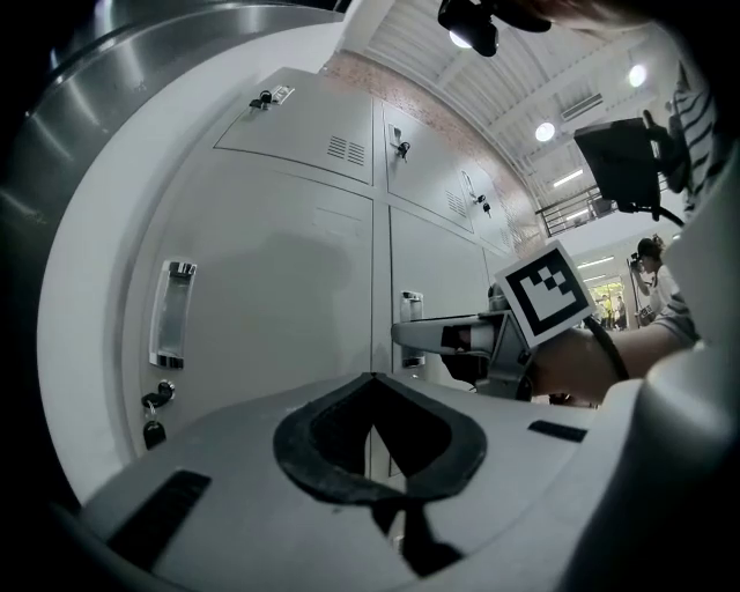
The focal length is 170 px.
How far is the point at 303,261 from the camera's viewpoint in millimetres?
192

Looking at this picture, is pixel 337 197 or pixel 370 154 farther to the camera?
pixel 370 154

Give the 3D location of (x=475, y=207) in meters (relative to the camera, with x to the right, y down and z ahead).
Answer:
(0.310, -0.255, 0.441)

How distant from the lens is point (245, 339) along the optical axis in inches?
5.88

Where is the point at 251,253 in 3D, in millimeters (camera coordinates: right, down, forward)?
(-130, -43, 166)

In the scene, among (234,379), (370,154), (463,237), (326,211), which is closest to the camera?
(234,379)

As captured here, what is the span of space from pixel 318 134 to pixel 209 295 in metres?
0.304

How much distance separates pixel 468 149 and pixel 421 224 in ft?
8.151

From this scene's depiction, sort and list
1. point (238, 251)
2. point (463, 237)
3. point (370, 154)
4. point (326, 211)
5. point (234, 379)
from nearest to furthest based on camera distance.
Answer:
1. point (234, 379)
2. point (238, 251)
3. point (326, 211)
4. point (370, 154)
5. point (463, 237)

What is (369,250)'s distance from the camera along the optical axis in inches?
9.32

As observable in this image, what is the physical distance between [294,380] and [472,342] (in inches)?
7.20

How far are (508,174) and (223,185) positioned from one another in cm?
418.8

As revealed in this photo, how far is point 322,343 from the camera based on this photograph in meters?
0.185

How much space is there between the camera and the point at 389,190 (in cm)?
28.1

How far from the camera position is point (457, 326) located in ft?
0.516

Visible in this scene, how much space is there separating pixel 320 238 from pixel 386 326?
0.141m

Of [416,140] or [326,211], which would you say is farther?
[416,140]

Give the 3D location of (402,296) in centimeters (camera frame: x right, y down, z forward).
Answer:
(4.6, 0.4, 24.8)

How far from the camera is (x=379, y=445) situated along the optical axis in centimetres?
18.8

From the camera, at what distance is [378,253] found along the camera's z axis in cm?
24.3

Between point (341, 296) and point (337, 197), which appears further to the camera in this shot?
point (337, 197)

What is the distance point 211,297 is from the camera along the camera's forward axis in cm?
13.9

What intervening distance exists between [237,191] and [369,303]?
0.722ft
